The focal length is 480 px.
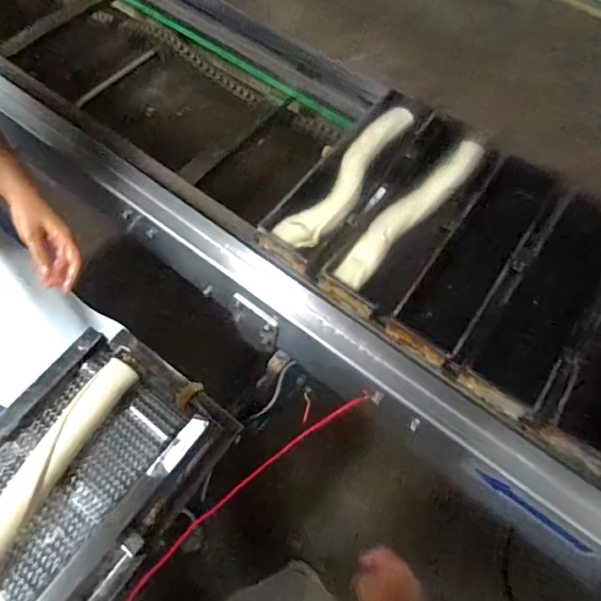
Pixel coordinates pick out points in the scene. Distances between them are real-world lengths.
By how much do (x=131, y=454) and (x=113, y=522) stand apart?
0.266 feet

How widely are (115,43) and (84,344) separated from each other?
81.8 cm

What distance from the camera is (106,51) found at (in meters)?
1.095

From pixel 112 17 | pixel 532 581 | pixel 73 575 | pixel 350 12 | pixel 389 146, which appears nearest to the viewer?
pixel 73 575

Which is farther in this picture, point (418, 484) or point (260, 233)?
point (418, 484)

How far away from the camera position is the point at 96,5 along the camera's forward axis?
3.404ft

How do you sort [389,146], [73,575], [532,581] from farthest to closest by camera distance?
[532,581] → [389,146] → [73,575]

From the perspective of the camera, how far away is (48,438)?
578 mm

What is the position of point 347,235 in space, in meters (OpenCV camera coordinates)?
(0.063, -0.095, 0.690)

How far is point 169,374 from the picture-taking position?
0.805 metres

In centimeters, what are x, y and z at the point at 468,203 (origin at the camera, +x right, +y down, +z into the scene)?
(24.8, -14.9, 74.1)

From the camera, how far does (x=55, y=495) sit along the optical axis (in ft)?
1.927

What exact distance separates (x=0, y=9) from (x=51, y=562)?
154.7cm

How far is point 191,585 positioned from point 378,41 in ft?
7.750

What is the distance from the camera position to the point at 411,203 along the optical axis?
2.473ft

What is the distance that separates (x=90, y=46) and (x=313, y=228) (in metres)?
0.798

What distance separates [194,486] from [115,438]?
0.603ft

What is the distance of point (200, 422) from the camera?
2.133ft

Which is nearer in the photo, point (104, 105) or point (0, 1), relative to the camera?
point (104, 105)

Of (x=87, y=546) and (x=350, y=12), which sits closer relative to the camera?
(x=87, y=546)

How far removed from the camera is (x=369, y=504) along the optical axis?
135.6 centimetres

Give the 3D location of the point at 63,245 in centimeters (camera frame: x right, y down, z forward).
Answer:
(-32.8, -7.7, 63.5)

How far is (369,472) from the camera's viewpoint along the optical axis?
1376mm
